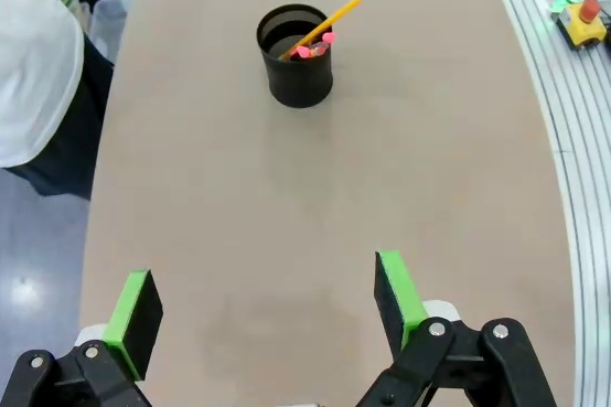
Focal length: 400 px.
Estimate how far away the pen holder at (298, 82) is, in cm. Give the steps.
Physical size ≈ 12.5 cm
Edge pixels: (288, 4), (302, 107)
Size in pixels = sqrt((302 - 288)^2 + (107 - 4)^2) = 104 px
Distance = focal length * physical size / size in pixels = 400 * 12.5 / 104 = 48.1 cm
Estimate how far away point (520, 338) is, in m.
0.082
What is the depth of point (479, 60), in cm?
47.6
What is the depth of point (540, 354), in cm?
33.5
